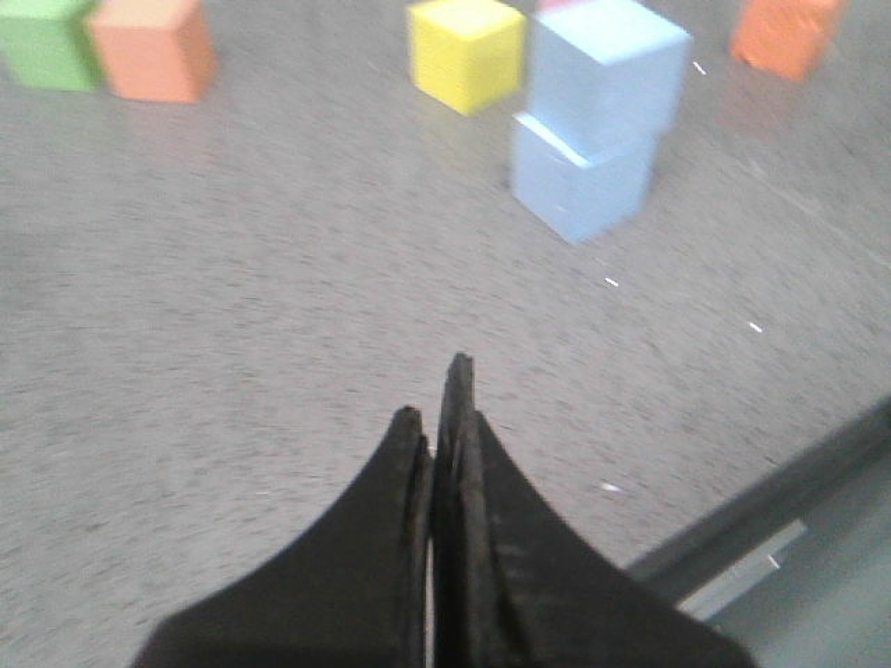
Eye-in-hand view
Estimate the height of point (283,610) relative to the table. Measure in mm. 225 mm
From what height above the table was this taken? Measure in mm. 287 mm
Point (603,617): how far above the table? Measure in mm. 222 mm
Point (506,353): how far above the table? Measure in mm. 0 mm
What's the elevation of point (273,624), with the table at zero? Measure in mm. 227 mm
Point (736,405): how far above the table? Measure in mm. 0 mm
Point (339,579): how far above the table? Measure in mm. 220 mm
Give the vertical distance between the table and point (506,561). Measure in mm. 216 mm
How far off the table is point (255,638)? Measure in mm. 230 mm
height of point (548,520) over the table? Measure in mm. 207 mm
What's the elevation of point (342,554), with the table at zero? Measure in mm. 216 mm
